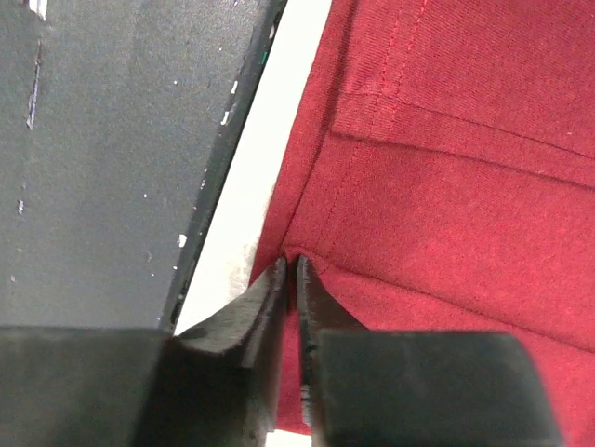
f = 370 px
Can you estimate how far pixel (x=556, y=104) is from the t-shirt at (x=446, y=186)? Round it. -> Around 2 inches
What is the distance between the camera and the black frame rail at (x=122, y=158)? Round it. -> Around 5 inches
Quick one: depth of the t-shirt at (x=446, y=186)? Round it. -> Around 5 inches
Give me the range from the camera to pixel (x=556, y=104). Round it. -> Around 5 inches
